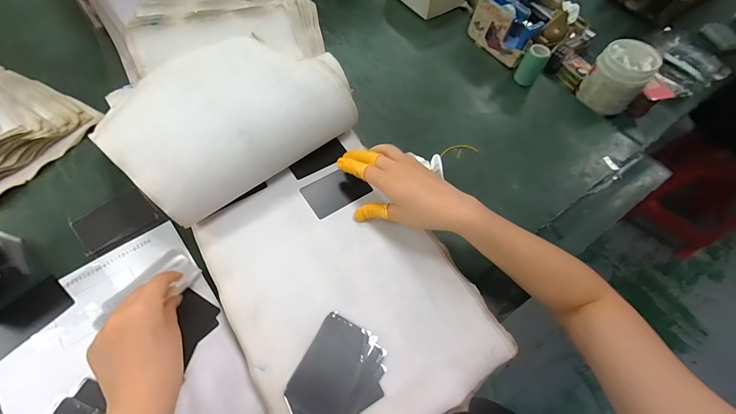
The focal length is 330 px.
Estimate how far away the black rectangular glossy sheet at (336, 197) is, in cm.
44.2
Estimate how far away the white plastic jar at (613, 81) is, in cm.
62.7
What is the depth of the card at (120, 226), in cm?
43.3
